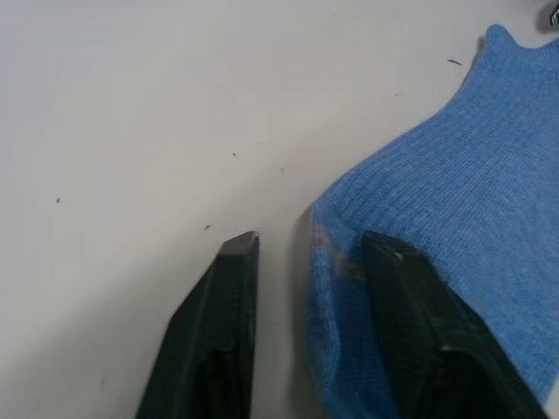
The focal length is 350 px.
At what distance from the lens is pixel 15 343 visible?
8.3 cm

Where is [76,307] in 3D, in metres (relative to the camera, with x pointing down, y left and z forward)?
(0.025, 0.052, 0.089)

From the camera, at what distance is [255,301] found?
0.075 m

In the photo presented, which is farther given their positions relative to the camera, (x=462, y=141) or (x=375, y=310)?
(x=462, y=141)

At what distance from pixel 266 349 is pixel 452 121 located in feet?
0.333

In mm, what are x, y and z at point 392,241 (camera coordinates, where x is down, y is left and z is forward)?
(8, -28, 87)

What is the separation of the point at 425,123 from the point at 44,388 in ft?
0.446

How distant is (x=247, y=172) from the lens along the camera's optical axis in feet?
0.376

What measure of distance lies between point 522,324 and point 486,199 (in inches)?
1.47

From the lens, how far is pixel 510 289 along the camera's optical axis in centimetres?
9.7

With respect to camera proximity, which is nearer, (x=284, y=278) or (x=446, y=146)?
(x=284, y=278)

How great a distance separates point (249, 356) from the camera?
67mm

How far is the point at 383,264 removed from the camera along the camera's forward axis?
79 millimetres

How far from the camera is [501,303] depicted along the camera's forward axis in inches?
3.74

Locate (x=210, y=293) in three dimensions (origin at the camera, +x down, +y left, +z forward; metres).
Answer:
(0.017, 0.014, 0.069)

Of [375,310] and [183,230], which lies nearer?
[375,310]

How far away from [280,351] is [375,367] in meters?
0.023

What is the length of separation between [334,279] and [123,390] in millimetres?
57

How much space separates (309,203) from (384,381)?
0.053 m

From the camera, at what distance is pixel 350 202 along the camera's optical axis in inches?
3.90

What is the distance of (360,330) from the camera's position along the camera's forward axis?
3.34 inches
